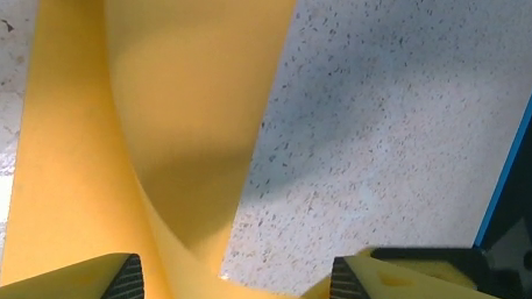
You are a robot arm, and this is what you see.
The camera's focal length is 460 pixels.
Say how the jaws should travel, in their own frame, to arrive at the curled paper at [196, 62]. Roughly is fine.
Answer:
left 0.01m, up 0.02m and forward 0.08m
